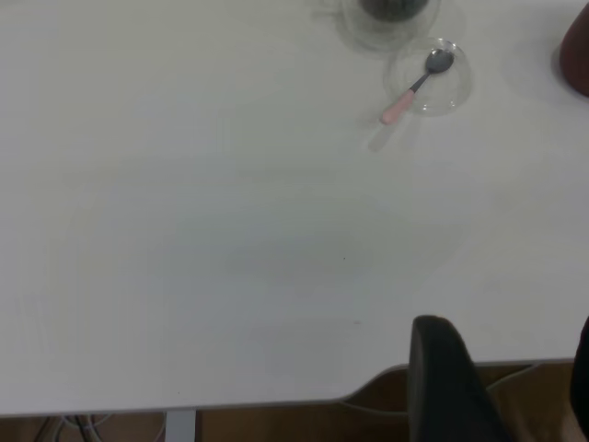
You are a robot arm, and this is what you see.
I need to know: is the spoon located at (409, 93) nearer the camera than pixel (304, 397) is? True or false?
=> false
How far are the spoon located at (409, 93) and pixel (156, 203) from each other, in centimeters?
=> 27.3 centimeters or so.
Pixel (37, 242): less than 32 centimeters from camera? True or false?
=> false
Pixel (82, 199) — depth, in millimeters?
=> Somewhere near 526 millimeters.
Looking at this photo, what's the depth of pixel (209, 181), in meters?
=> About 0.534 meters.
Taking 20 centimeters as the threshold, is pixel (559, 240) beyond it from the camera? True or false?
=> true
